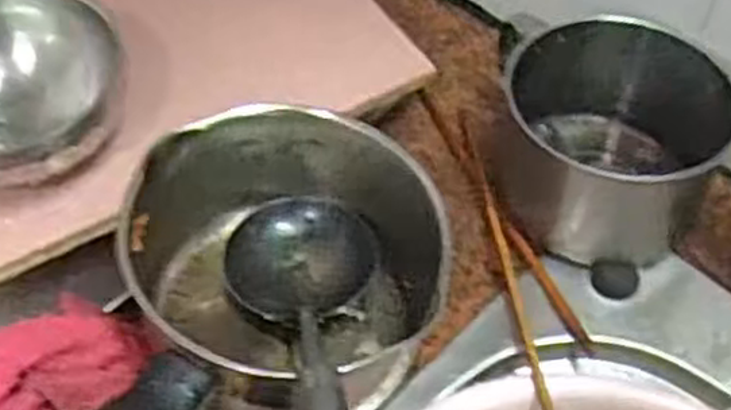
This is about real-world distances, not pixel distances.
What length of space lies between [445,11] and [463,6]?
0.018 metres

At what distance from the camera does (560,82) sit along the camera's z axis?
629 millimetres

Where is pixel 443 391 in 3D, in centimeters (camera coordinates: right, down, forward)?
(4.5, 10.9, 55.1)

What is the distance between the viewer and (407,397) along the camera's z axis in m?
0.547

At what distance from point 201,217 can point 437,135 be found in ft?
0.592

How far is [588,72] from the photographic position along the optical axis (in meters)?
0.623

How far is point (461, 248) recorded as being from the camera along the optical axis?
618 mm

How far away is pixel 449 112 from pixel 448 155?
0.042 meters

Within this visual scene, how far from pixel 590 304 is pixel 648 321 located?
3.7cm

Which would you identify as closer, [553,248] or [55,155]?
[55,155]

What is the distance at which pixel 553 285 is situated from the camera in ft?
1.917

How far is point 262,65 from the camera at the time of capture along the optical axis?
64.9 cm

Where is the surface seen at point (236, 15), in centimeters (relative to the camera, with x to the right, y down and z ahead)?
(-9.0, -13.3, 67.5)

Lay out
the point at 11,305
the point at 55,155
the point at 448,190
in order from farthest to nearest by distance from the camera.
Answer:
the point at 448,190 > the point at 11,305 > the point at 55,155

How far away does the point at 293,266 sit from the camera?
1.944ft

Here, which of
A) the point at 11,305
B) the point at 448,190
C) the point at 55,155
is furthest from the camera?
the point at 448,190

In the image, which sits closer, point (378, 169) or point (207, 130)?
point (207, 130)

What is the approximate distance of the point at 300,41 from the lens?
66.6cm

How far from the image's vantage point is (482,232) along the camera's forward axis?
0.622 meters

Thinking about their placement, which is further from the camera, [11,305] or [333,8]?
[333,8]

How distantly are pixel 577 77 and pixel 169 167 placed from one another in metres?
0.273

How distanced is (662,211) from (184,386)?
32.0cm

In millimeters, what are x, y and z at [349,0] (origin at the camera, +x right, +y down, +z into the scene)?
(-11, -147, 687)
